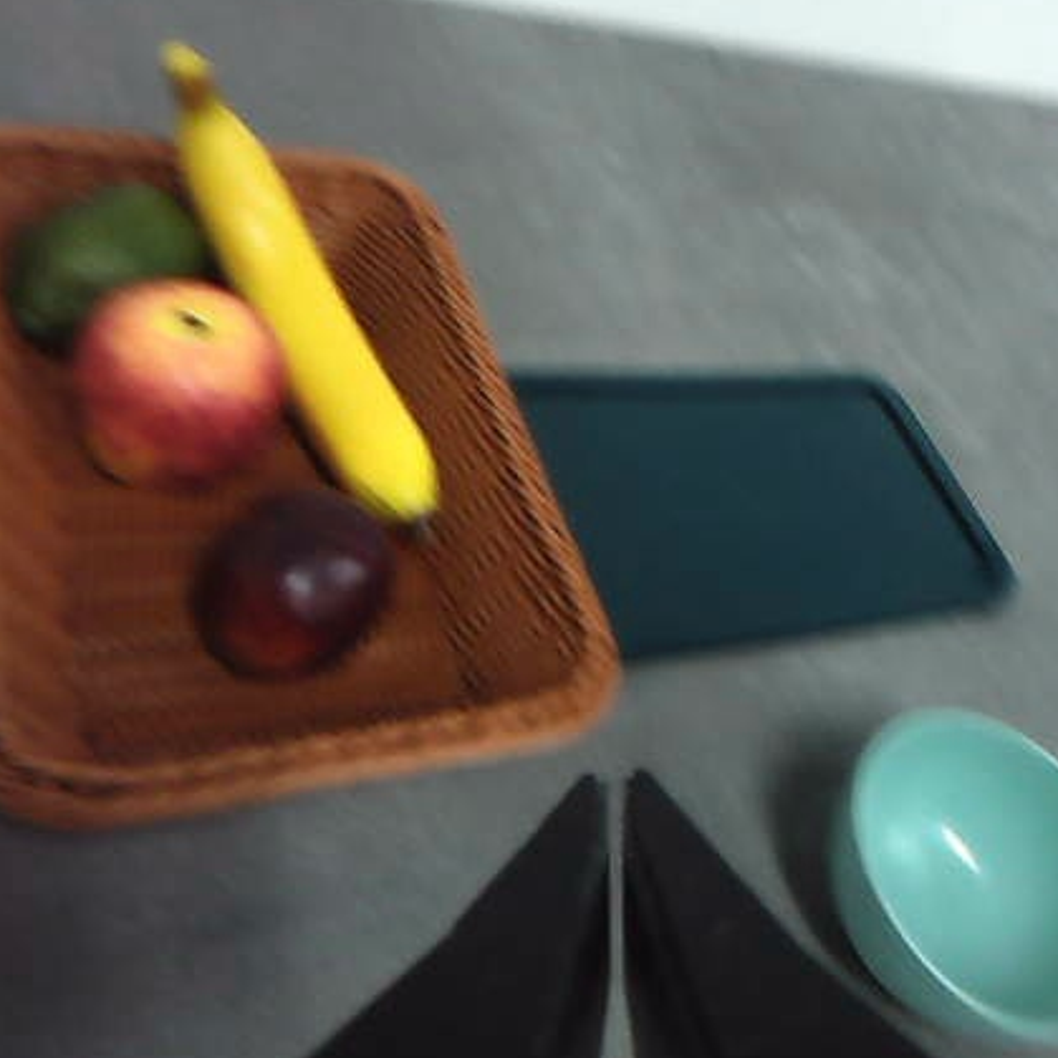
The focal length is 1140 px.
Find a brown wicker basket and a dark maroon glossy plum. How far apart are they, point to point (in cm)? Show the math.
Brown wicker basket: pixel (89, 708), depth ≈ 36.7 cm
Dark maroon glossy plum: pixel (291, 582), depth ≈ 35.8 cm
Offset across the image ≈ 7.8 cm
Depth offset = 36.7 − 35.8 = 0.9 cm
Distance = √(offset across the image² + depth offset²) = √(7.8² + 0.9²) = 7.9 cm
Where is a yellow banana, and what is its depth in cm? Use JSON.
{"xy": [359, 422], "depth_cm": 43.1}
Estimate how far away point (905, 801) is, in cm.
46.0
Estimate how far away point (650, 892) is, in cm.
9.6
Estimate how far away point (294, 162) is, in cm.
48.7
